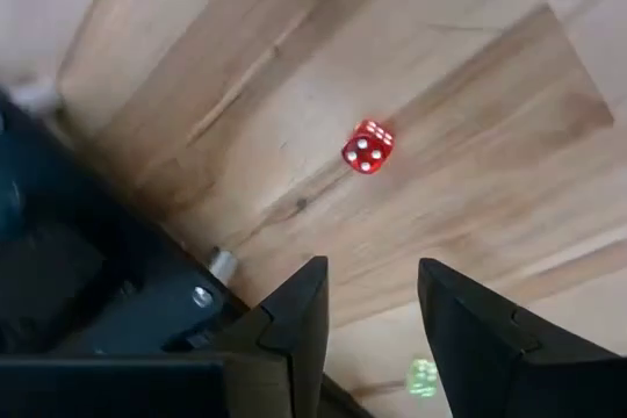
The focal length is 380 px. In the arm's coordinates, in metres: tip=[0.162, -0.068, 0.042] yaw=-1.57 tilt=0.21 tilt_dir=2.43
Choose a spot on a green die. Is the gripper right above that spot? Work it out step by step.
Green die: at (423, 375)
Going straight down, the gripper lands at: (379, 197)
Gap right in the picture ≈ 0.030 m
Gap up in the picture ≈ -0.112 m
Picture right, in the arm's axes = (cos(yaw), sin(yaw)) = (cos(-1.57), sin(-1.57)) = (0.001, -1.000)
Picture up, in the arm's axes = (-sin(yaw), cos(yaw)) = (1.000, 0.001)
Move = gap right · picture right + gap up · picture up = 0.030 · (0.001, -1.000) + (-0.112) · (1.000, 0.001) = (-0.112, -0.030) m
Target = tip + move = (0.162, -0.068) + (-0.112, -0.030) = (0.050, -0.098) m
Distance to move = √((-0.112)² + (-0.030)²) = 0.116 m
Lined up (within 0.02 m)? 0.116 ≥ 0.02, so no
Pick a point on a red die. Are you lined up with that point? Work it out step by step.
Red die: at (367, 146)
Going straight down, the gripper lands at: (379, 197)
Gap right in the picture ≈ -0.005 m
Gap up in the picture ≈ 0.026 m
Picture right, in the arm's axes = (cos(yaw), sin(yaw)) = (cos(-1.57), sin(-1.57)) = (0.001, -1.000)
Picture up, in the arm's axes = (-sin(yaw), cos(yaw)) = (1.000, 0.001)
Move = gap right · picture right + gap up · picture up = -0.005 · (0.001, -1.000) + 0.026 · (1.000, 0.001) = (0.026, 0.005) m
Target = tip + move = (0.162, -0.068) + (0.026, 0.005) = (0.188, -0.063) m
Distance to move = √(0.026² + 0.005²) = 0.026 m
Lined up (within 0.02 m)? 0.026 ≥ 0.02, so no
